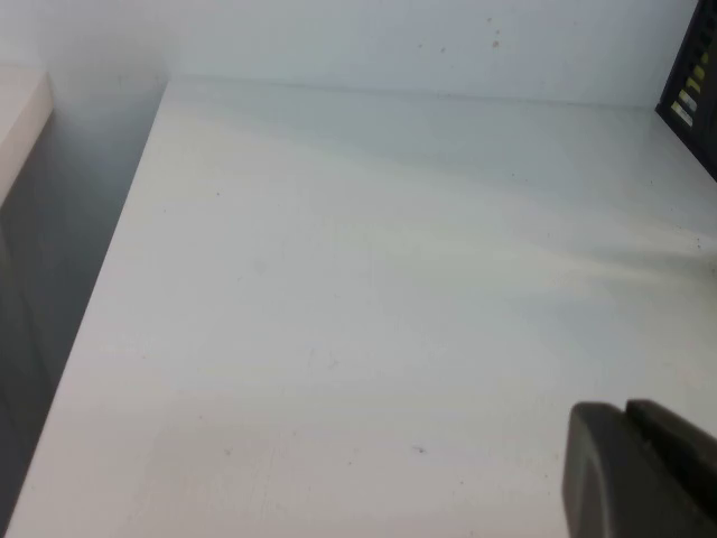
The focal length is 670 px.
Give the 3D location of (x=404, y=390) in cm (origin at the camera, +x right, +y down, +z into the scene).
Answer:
(2.4, 5.3, 32.0)

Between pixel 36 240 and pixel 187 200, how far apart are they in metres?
0.280

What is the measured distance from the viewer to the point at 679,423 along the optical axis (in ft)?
0.328

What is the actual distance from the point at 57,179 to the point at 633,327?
18.77 inches

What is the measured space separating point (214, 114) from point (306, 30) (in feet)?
0.324

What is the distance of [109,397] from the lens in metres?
0.296

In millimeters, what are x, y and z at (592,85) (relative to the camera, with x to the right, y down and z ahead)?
(206, -167, 590)

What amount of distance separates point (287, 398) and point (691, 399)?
201 mm

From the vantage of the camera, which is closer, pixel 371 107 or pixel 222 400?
pixel 222 400

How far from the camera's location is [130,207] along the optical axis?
408 mm

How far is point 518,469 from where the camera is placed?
0.293 meters

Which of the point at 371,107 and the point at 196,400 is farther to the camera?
the point at 371,107

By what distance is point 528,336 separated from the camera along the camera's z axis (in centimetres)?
36.1

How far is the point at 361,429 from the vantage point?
29.9 centimetres

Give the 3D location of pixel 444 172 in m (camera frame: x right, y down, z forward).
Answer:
(0.065, -0.077, 0.488)

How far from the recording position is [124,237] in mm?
386

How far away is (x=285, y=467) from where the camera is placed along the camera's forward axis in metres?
0.279

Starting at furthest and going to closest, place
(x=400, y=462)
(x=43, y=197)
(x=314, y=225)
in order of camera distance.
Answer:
(x=43, y=197) → (x=314, y=225) → (x=400, y=462)

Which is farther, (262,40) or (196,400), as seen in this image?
(262,40)

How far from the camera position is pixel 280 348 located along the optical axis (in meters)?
0.332

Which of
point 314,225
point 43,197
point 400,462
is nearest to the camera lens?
point 400,462

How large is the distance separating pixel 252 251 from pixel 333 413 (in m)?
0.124

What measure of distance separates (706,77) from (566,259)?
0.245m
